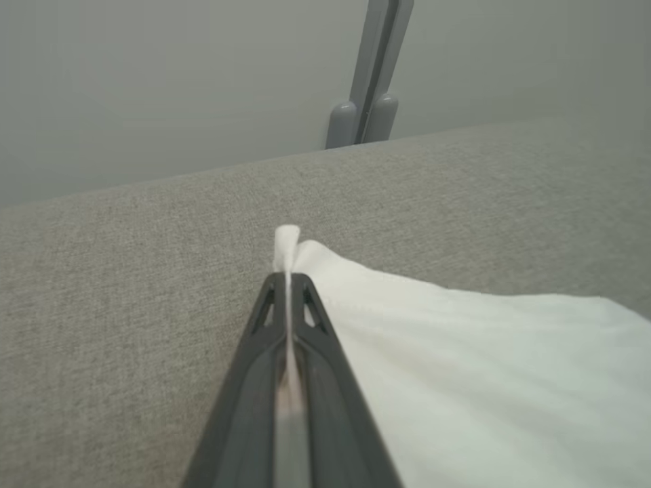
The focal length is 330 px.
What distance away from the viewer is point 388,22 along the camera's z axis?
0.440 meters

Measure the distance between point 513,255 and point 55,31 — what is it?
16.80 inches

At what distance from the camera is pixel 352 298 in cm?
12.5

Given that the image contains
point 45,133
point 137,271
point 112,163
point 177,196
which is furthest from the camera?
point 112,163

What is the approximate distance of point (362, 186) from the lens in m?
0.178

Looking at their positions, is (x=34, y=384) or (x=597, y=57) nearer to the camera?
(x=34, y=384)

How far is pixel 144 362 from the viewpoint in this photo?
9.8 centimetres

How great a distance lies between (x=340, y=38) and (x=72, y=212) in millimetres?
400

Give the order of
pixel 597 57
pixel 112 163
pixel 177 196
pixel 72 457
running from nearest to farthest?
pixel 72 457 → pixel 177 196 → pixel 112 163 → pixel 597 57

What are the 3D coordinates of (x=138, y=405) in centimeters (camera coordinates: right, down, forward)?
(-5.4, 4.7, 8.9)

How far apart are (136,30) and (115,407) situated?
1.248ft

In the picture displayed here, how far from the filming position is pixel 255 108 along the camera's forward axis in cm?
44.4

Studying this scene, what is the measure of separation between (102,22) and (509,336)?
1.390 feet

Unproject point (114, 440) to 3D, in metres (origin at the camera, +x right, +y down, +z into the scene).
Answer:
(-0.057, 0.054, 0.082)

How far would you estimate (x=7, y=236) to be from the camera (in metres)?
0.125

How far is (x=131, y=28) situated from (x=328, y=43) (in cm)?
22.8

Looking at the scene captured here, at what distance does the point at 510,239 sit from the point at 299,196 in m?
0.103

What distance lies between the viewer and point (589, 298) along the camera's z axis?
144 millimetres

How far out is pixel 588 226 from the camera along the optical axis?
0.590ft

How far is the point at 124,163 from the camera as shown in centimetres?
41.7

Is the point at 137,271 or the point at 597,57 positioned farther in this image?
the point at 597,57

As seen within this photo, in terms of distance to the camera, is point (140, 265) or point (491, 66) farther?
point (491, 66)

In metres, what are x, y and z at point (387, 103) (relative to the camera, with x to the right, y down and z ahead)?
(0.097, -0.223, 0.540)
